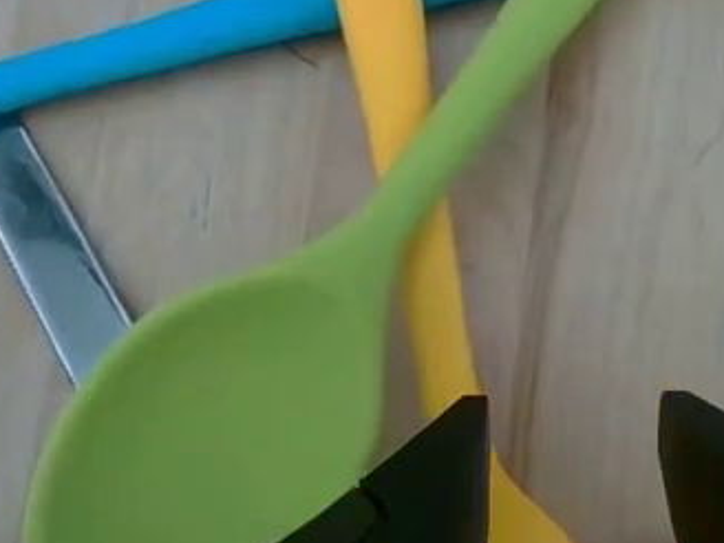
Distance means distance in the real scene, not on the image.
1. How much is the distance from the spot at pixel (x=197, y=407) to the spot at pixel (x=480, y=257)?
About 63 millimeters
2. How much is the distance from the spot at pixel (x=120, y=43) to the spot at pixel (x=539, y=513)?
About 127 millimeters
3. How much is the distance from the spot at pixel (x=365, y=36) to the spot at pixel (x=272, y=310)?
About 59 millimeters
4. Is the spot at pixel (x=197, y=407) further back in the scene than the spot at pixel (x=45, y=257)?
No
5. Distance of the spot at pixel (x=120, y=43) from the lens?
About 162 millimeters
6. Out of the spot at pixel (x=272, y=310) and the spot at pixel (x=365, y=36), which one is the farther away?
The spot at pixel (x=365, y=36)
